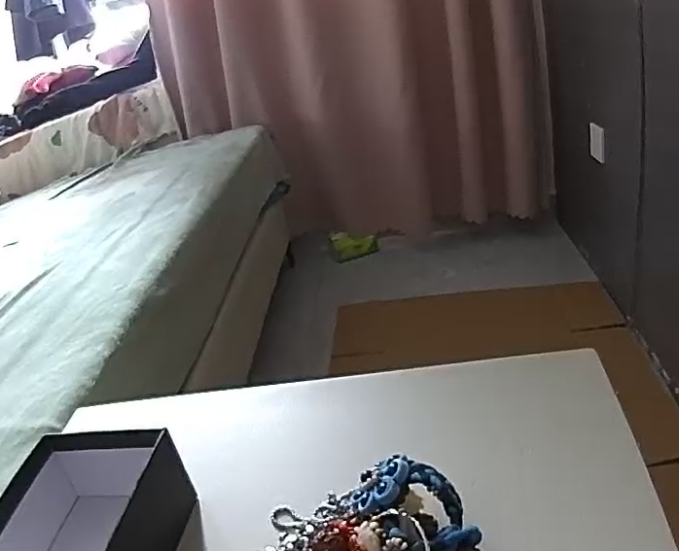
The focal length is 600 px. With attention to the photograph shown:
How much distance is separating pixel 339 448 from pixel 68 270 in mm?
697

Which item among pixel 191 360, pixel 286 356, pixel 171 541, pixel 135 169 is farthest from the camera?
pixel 135 169

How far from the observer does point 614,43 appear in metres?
1.113

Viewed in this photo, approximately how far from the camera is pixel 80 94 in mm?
1883

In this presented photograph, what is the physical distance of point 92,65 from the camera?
2288 mm

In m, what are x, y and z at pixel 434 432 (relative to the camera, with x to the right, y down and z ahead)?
(0.062, 0.102, 0.378)

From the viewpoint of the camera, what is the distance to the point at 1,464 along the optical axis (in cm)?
44.9

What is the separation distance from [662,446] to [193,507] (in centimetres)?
84.5

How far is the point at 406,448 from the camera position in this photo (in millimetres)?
370

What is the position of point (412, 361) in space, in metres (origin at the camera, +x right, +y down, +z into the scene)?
(0.155, 0.182, 1.257)

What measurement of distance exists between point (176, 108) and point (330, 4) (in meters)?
0.560

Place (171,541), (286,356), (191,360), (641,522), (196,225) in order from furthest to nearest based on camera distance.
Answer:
1. (286,356)
2. (196,225)
3. (191,360)
4. (171,541)
5. (641,522)

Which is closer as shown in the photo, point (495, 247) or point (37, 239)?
point (37, 239)

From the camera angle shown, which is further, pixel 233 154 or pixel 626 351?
pixel 233 154

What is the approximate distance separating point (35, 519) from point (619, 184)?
1.259 metres

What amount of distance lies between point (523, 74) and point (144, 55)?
45.75 inches

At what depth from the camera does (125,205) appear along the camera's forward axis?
120.6 cm

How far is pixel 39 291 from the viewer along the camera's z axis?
0.850 metres

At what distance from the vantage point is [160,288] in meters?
0.799

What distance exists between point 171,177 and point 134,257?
0.508 meters

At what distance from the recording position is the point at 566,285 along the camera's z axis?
1.454 meters

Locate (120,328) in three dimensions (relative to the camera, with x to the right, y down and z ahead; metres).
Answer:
(-0.256, 0.051, 0.671)

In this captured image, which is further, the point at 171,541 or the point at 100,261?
the point at 100,261
